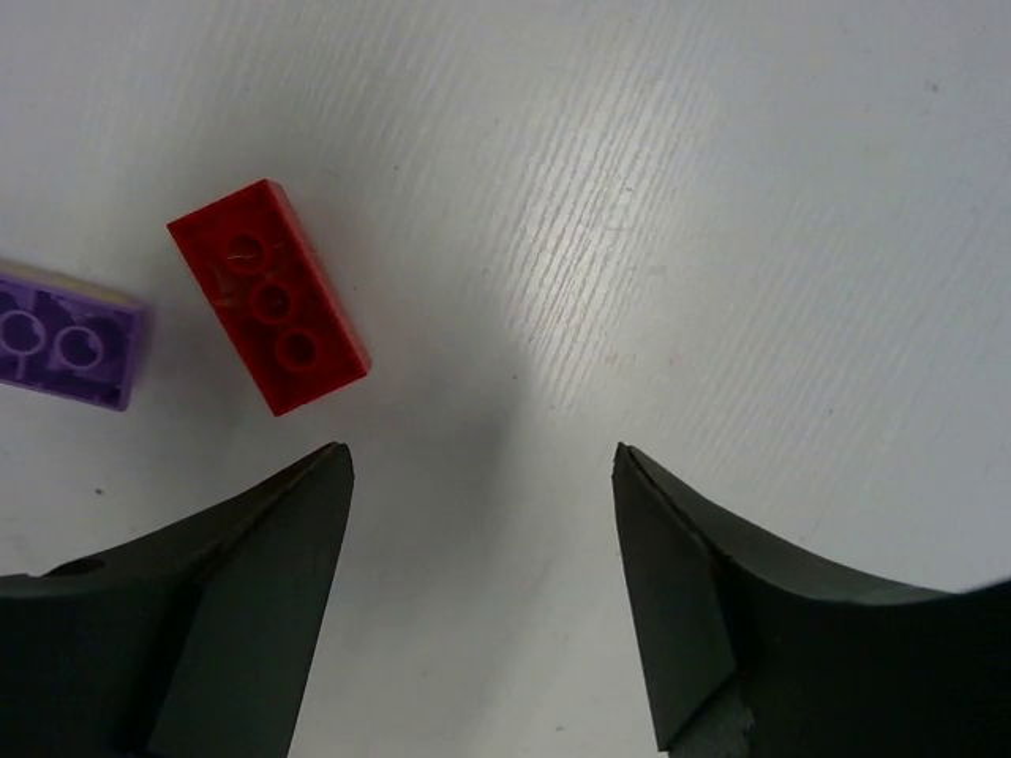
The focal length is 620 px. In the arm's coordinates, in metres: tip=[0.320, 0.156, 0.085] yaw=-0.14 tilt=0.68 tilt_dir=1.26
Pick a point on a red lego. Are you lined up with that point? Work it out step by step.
Red lego: at (247, 248)
Spot straight below the gripper: (460, 391)
Offset right in the image ≈ -0.063 m
Offset up in the image ≈ 0.049 m
Image right, in the arm's axes = (cos(yaw), sin(yaw)) = (cos(-0.14), sin(-0.14)) = (0.990, -0.140)
Image up, in the arm's axes = (-sin(yaw), cos(yaw)) = (0.140, 0.990)
Move = offset right × image right + offset up × image up = -0.063 × (0.990, -0.140) + 0.049 × (0.140, 0.990) = (-0.056, 0.057) m
New position = tip + move = (0.320, 0.156) + (-0.056, 0.057) = (0.264, 0.213) m
Length of the move = √((-0.056)² + 0.057²) = 0.080 m
Lined up (within 0.02 m)? 0.080 ≥ 0.02, so no
